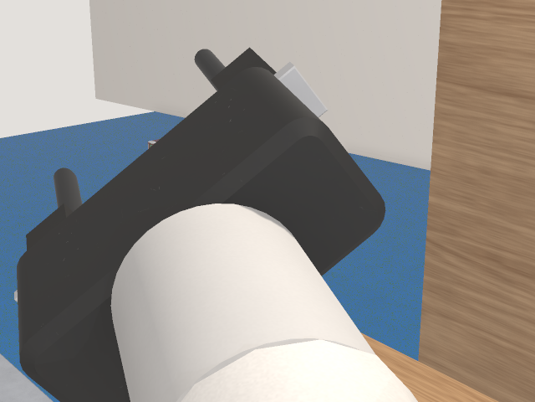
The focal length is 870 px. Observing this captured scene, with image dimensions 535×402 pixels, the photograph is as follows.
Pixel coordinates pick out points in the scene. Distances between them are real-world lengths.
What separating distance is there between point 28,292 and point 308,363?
0.122m

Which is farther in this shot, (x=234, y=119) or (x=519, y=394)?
(x=519, y=394)

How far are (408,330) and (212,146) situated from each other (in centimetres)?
215.8

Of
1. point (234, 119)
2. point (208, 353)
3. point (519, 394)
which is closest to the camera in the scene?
point (208, 353)

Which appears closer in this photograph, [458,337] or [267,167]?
[267,167]

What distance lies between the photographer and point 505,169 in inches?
28.15

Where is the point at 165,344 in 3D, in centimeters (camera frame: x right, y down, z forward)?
(-2.1, 2.9, 17.6)

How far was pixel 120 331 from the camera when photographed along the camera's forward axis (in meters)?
0.204

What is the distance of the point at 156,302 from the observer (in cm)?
18.9

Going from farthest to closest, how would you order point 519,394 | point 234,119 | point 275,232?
point 519,394 → point 234,119 → point 275,232

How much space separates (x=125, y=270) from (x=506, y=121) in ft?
1.799

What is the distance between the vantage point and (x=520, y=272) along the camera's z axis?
72.5 centimetres

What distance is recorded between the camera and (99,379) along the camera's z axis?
0.233m

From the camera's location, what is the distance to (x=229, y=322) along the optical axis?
0.555ft

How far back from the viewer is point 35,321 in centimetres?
23.2

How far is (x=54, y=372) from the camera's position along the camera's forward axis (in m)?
0.228

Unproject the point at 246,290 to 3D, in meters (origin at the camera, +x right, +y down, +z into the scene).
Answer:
(-0.004, 0.018, 0.179)

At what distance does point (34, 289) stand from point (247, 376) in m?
0.114

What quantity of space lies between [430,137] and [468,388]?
10.212 ft

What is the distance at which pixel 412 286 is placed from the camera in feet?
8.532

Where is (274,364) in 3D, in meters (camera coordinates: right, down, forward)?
(0.001, 0.029, 0.153)

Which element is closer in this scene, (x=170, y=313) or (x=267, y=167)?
(x=170, y=313)
